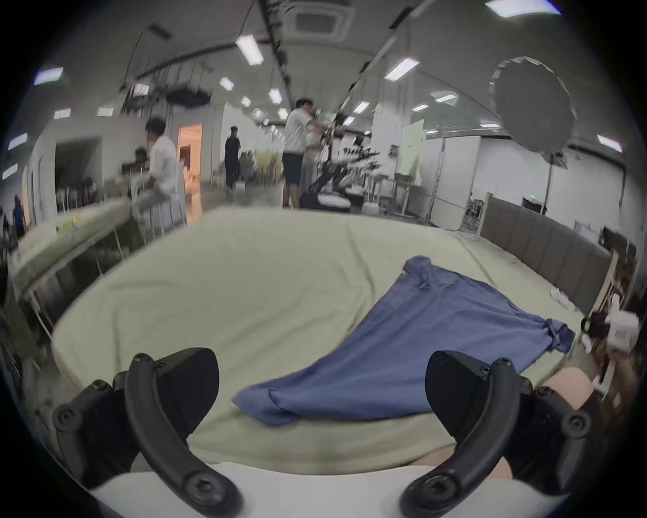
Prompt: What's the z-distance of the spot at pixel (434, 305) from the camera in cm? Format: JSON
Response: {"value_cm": 37.6}

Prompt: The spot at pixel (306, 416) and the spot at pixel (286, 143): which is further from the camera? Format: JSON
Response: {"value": "spot at pixel (286, 143)"}

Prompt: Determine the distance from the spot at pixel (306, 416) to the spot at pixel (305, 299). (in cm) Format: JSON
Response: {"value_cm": 22.8}

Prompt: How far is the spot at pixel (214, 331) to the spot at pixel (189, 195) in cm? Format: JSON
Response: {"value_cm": 573.1}

